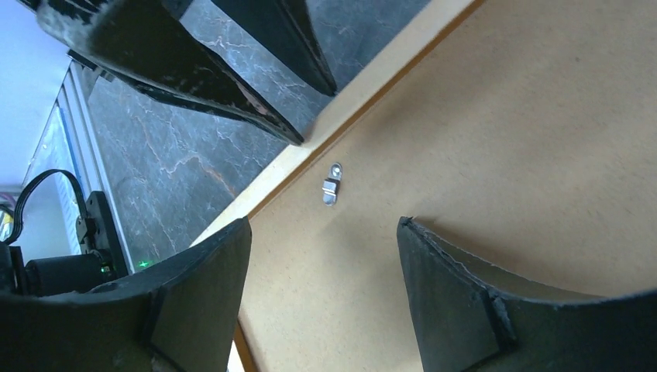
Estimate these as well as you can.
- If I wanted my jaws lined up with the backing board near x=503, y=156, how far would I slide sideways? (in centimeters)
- 7.2 centimeters right, more or less.
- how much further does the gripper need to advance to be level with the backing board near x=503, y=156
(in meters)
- 0.012 meters or so.
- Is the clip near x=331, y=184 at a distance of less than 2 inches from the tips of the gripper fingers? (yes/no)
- yes
